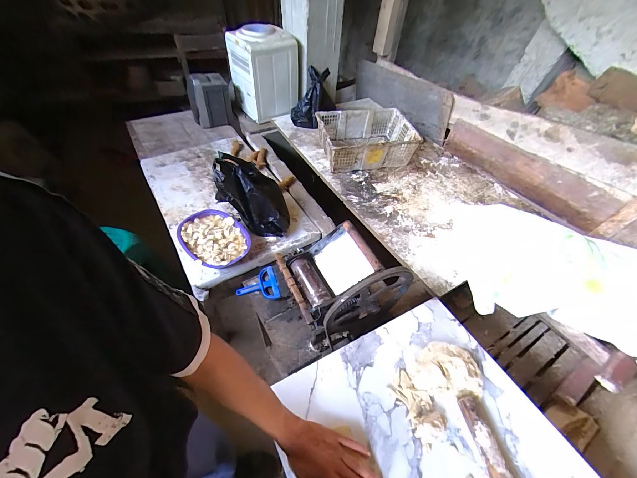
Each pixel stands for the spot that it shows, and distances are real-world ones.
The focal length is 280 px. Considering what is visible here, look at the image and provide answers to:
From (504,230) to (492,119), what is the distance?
0.694 m

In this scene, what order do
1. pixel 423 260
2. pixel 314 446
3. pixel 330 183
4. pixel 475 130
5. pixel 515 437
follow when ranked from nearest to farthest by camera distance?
pixel 314 446, pixel 515 437, pixel 423 260, pixel 330 183, pixel 475 130

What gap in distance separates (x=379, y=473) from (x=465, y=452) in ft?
0.551

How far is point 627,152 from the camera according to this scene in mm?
1084

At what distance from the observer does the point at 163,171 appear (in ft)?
4.515

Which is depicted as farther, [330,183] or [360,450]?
[330,183]

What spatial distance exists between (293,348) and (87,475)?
0.615 meters

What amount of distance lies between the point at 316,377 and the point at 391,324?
0.221 meters

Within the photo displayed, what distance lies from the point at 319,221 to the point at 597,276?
3.116 feet

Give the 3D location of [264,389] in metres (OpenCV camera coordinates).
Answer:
(-0.083, 0.234, 0.430)

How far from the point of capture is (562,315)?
901 millimetres

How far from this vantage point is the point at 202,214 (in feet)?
3.741

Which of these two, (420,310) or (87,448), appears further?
(420,310)

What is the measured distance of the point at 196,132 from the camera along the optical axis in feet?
5.321

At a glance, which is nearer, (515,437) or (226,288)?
(515,437)

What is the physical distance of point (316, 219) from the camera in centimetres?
122.8

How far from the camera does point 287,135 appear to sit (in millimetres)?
1665

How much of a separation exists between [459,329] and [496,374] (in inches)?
4.49

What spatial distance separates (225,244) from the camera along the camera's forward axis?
1.026 m

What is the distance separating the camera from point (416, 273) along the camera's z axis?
3.416 ft

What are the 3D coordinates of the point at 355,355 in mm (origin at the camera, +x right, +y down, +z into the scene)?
(83, 264, 625)

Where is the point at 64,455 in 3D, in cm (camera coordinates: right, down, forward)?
(-22.1, 18.8, 24.0)

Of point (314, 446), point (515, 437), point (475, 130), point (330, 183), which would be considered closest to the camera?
point (314, 446)
